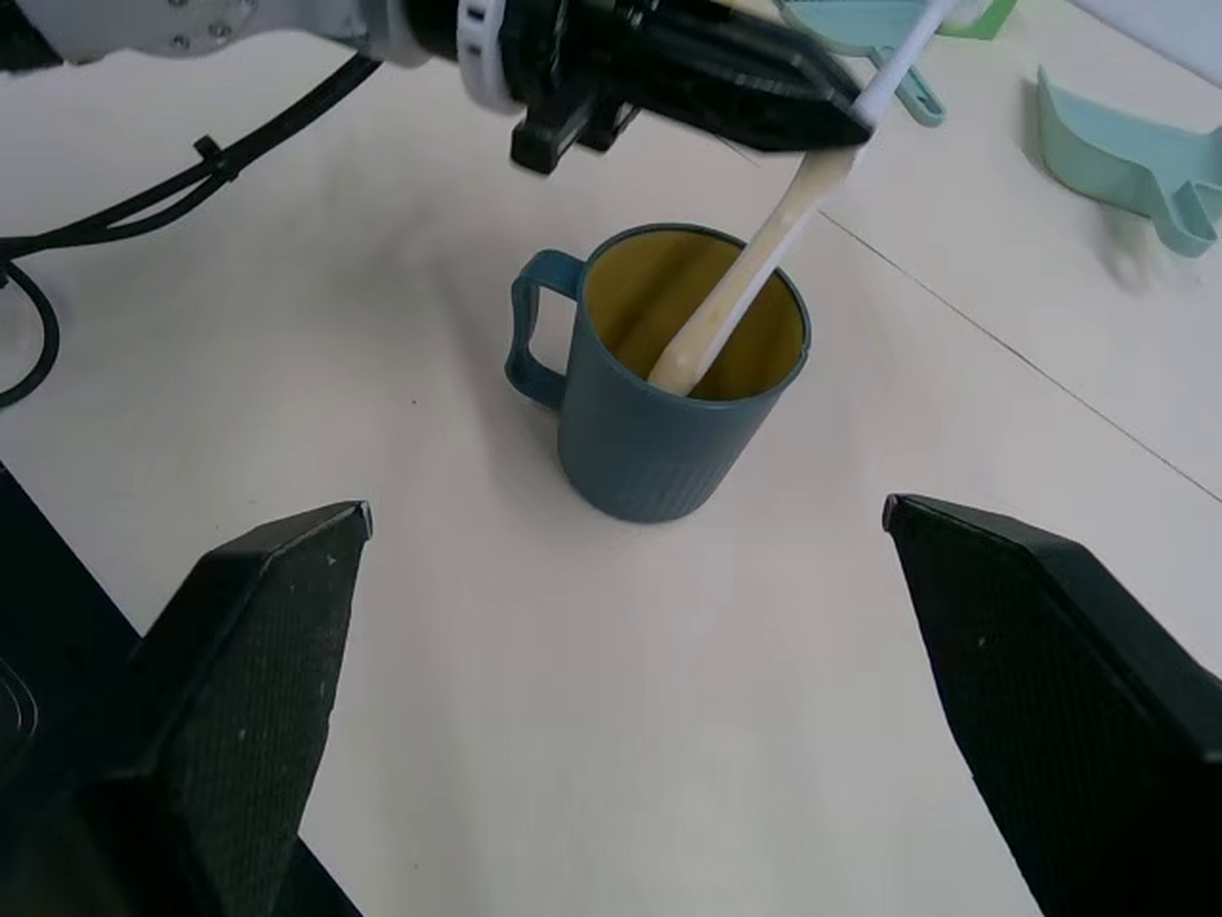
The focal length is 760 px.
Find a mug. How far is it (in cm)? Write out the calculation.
Position in the image: (646, 453)
Opposite edges: (522, 270), (752, 434)
Apparent size = √((752 − 522)² + (434 − 270)²) = 282 px
Real size ≈ 10.0 cm
Depth = focal length × real size ÷ apparent size = 760 × 10.0 ÷ 282 = 27.0 cm
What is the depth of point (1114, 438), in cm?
40.2
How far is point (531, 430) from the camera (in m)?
0.34
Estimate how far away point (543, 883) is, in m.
0.25
